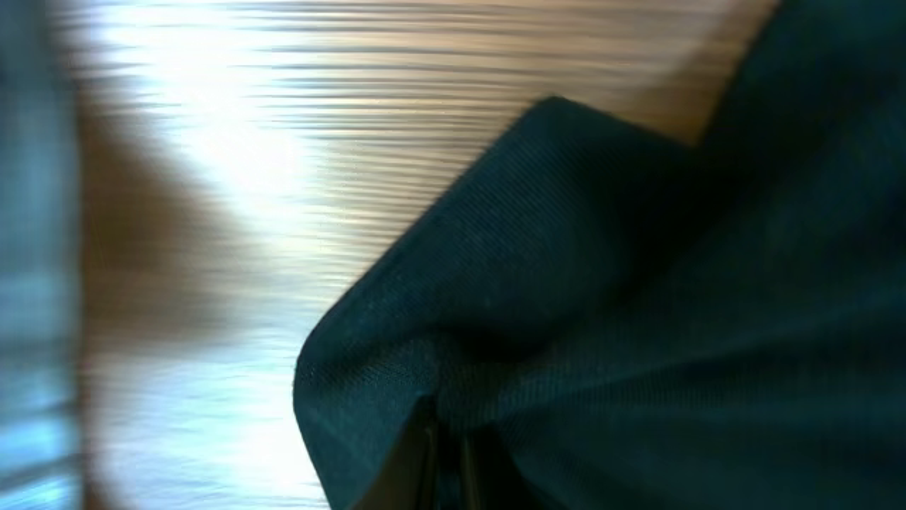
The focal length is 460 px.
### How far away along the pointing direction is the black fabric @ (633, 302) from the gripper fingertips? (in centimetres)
2.8 cm

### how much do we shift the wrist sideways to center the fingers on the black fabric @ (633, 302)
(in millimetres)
right: 46 mm

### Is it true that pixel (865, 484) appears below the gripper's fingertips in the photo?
yes

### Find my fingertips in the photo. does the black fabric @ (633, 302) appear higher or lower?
higher

